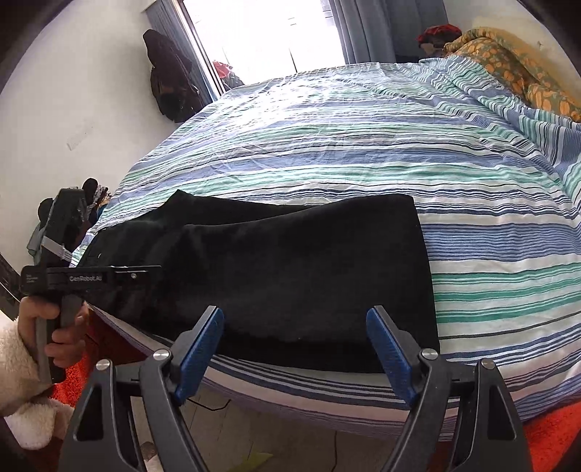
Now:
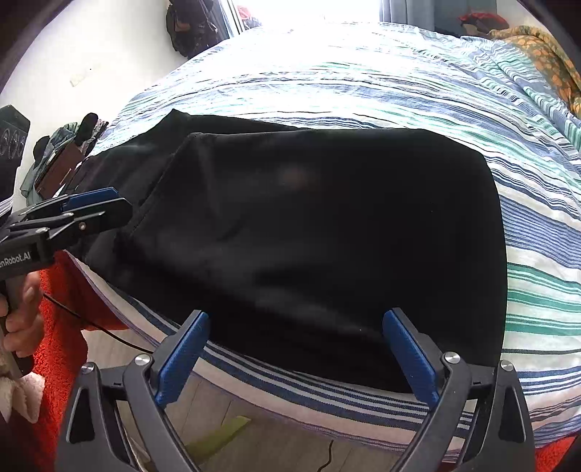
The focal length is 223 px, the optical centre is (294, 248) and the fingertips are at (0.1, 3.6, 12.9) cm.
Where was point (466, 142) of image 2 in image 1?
[411, 184]
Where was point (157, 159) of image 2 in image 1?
[173, 233]
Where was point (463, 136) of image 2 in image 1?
[409, 179]
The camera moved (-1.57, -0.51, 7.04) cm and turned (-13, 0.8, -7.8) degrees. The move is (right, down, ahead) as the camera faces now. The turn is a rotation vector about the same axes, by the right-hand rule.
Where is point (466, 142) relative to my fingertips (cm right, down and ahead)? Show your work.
Match in image 1: (411, 184)
Lens distortion: too large to triangulate
Depth ≈ 16.6 cm
Right of the camera ≈ 18.5 cm
Down from the camera ≈ -11.4 cm
From the fingertips = (right, down, depth) − fingertips = (18.5, -11.4, 16.6) − (0.1, 3.6, 12.9) = (18.4, -15.0, 3.7) cm
Is that point where the fingertips would close? no
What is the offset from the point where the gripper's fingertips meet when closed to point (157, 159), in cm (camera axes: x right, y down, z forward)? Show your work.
Match in image 1: (173, 233)
Lens distortion: too large to triangulate
Depth ≈ 22.1 cm
Right of the camera ≈ -16.8 cm
Down from the camera ≈ -10.9 cm
From the fingertips = (right, down, depth) − fingertips = (-16.8, -10.9, 22.1) − (0.1, 3.6, 12.9) = (-16.9, -14.5, 9.2) cm
Is that point where the fingertips would close? no
